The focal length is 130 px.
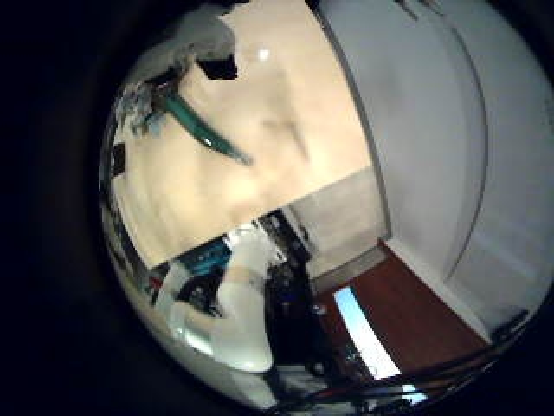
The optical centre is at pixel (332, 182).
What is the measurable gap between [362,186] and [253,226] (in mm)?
1036

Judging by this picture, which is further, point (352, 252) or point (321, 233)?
point (352, 252)

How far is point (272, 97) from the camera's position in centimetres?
21.1

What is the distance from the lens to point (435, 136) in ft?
1.649

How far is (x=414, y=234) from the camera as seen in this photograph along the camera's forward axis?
985mm

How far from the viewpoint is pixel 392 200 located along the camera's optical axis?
1.146 m

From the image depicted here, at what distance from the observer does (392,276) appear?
106.7 centimetres

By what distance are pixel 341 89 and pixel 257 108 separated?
0.593ft

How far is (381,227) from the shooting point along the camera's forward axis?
1.448 meters

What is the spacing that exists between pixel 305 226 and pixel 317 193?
1.090ft

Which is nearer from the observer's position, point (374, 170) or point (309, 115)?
point (309, 115)

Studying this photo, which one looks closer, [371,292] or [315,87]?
[315,87]

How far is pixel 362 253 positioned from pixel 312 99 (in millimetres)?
1683

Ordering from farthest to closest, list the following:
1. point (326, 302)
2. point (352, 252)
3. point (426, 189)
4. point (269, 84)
point (352, 252) → point (326, 302) → point (426, 189) → point (269, 84)

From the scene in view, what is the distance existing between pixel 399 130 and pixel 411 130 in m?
0.097

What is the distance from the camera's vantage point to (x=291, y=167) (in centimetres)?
26.1

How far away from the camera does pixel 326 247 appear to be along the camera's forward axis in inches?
50.19

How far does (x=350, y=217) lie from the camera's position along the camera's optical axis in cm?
126.3

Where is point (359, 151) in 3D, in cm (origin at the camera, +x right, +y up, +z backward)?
(6.2, 7.4, -29.7)

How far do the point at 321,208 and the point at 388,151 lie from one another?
28.92 inches

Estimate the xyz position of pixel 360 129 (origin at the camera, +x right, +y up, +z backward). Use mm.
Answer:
(65, 125, -283)

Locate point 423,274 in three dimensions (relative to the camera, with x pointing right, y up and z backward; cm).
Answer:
(81.8, -82.8, -86.1)

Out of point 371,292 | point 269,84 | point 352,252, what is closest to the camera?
point 269,84
